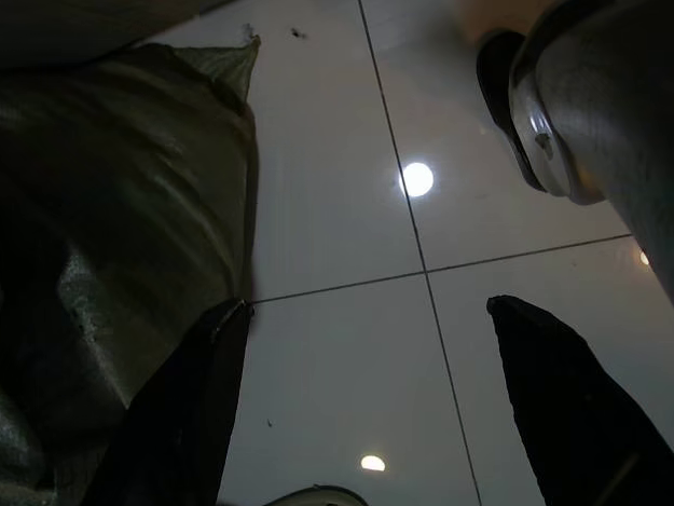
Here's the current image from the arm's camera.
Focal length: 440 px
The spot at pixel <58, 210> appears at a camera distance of 0.40 m.
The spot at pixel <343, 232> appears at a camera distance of 0.65 m.
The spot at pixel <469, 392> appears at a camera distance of 0.71 m.
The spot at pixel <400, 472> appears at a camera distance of 0.81 m.
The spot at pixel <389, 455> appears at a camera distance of 0.80 m.
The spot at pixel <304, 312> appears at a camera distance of 0.71 m.
